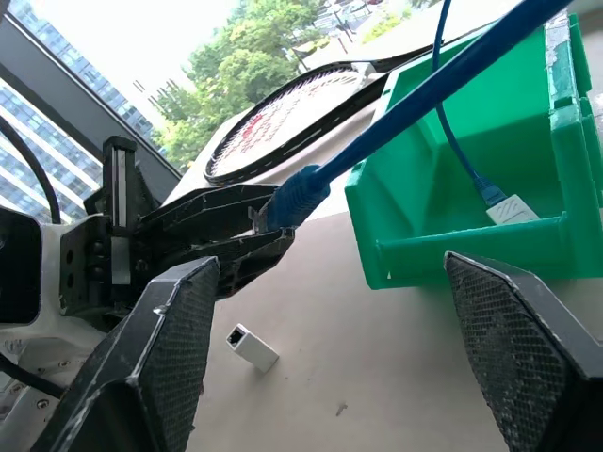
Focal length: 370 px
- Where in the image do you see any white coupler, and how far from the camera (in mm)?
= <252, 346>, 258 mm
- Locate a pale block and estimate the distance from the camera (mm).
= <513, 210>, 202 mm
